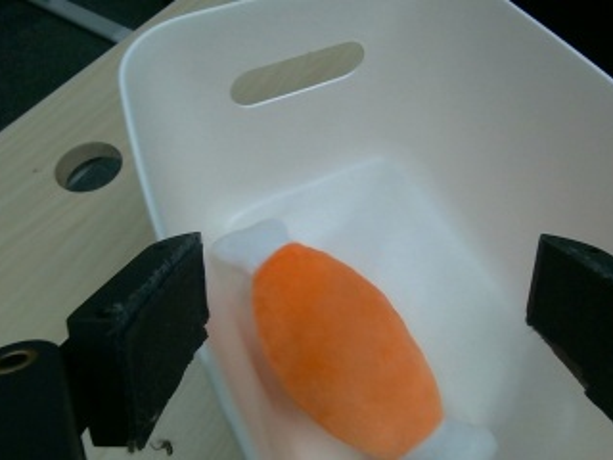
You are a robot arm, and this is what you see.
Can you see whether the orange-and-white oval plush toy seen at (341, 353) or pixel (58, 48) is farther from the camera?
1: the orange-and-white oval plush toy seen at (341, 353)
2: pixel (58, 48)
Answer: 2
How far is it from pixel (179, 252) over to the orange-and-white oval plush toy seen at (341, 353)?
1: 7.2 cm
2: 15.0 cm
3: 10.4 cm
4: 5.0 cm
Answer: 2
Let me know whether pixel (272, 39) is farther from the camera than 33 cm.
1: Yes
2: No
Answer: 2
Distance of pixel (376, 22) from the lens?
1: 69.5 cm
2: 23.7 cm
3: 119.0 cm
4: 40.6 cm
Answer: 2
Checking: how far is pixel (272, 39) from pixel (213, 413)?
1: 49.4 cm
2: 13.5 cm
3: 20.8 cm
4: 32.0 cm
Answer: 3
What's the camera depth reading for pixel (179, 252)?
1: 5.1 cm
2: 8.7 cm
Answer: 2
